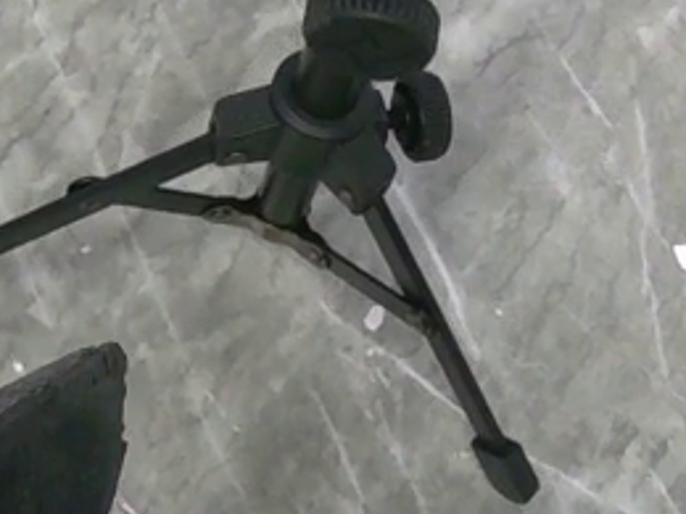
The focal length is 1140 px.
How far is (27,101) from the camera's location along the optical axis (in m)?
0.335

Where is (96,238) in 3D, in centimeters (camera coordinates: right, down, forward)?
(-6.6, -0.5, 32.6)

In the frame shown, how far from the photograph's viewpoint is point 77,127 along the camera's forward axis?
33.5 cm

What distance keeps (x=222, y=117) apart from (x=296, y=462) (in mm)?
103

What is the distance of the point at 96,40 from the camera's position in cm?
34.5

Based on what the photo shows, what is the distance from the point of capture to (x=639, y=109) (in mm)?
376

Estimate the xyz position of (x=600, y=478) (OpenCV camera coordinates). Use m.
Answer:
(0.076, 0.065, 0.331)

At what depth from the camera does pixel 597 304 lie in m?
0.349

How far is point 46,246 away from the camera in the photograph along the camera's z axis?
32.3 cm

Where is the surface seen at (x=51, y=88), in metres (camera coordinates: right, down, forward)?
(-0.081, -0.048, 0.338)

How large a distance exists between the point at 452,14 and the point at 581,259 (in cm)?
9.2

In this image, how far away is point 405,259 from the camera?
0.305m

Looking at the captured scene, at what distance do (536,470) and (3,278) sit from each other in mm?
156

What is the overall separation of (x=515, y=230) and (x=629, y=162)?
49mm

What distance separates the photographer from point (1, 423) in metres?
0.120

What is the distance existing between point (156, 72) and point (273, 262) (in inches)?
2.63

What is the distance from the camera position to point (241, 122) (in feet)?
0.860
